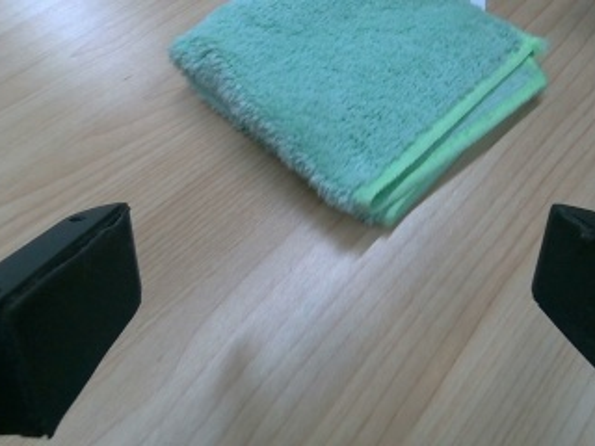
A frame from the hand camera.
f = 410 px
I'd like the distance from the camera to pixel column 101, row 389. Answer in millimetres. Roughly 139 mm
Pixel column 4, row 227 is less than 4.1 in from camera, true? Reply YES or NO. NO
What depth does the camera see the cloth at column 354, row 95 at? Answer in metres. Roughly 0.164 m
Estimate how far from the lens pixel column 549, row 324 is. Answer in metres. Roughly 0.139 m
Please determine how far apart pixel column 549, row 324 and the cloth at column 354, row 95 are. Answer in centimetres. Roughly 11.3 cm
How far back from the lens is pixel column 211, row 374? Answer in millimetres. Roughly 139 mm
